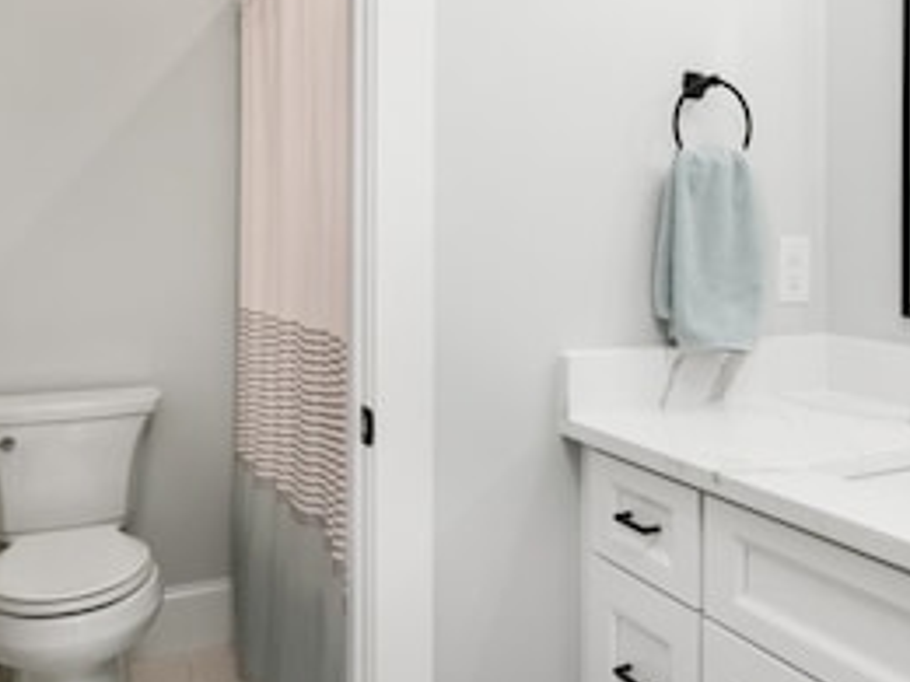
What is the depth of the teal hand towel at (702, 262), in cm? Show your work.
Opposite edges: (714, 146), (705, 351)
Real span ≈ 35.8 cm
Span in the image = √((714 - 705)² + (351 - 146)²) = 205 px
Focal length ≈ 970 px
Depth = focal length × real span / span in the image = 970 × 35.8 / 205 = 169.4 cm
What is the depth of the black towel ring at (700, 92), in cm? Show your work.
Opposite edges: (670, 117), (753, 117)
Real span ≈ 14.9 cm
Span in the image = 753 - 670 = 83 px
Depth = focal length × real span / span in the image = 970 × 14.9 / 83 = 174.1 cm
